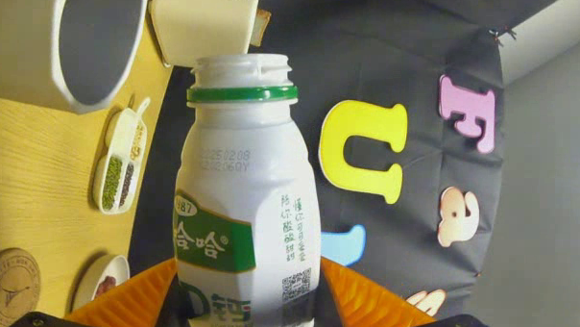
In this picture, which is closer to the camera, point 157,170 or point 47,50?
point 47,50

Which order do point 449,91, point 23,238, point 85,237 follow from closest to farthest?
point 23,238 → point 85,237 → point 449,91

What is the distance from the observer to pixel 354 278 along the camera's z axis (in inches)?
4.95

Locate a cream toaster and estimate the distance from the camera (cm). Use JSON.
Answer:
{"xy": [206, 12], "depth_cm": 39.6}

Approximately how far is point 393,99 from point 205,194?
100.5 centimetres

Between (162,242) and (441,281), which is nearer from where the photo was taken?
(162,242)

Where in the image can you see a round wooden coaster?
(9,287)

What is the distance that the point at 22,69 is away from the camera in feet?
0.25

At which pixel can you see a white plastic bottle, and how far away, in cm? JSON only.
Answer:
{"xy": [246, 230], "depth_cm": 9.6}

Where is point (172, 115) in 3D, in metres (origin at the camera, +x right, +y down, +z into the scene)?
(-0.305, -0.140, 0.770)

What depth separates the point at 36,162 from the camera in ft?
0.74

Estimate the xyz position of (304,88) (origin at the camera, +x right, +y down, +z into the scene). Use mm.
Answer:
(47, -253, 903)

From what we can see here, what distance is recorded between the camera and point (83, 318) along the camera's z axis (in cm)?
7.9

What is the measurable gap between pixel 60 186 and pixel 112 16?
0.26 metres

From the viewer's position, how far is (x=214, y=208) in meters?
0.10

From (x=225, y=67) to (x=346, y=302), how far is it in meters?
0.10

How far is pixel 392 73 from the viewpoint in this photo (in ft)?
3.29

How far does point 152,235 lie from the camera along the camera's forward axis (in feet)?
2.40

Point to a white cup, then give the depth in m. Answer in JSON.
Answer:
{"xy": [17, 23], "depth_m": 0.064}

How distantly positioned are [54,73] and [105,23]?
0.06 m

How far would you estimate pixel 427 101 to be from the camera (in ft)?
3.42
